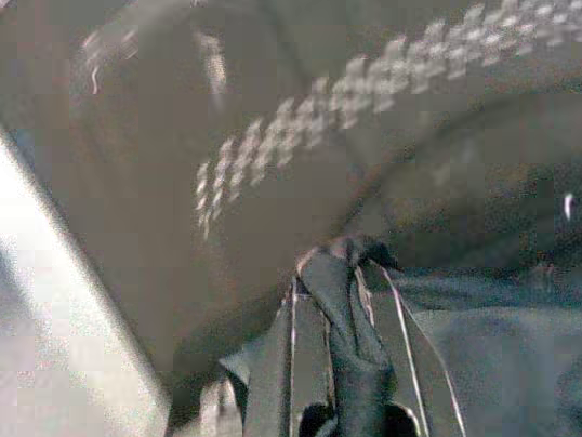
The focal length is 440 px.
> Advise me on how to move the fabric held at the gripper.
Keep a firm hold on the bunched fabric and lift it slowly so that it doesn't slip or snag.
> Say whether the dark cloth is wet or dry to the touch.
Can't tell from the photo.
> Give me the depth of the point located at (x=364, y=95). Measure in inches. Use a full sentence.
The point located at (x=364, y=95) sits 10.0 in from the camera.
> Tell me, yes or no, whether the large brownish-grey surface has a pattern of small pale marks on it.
Yes, in a curved band.
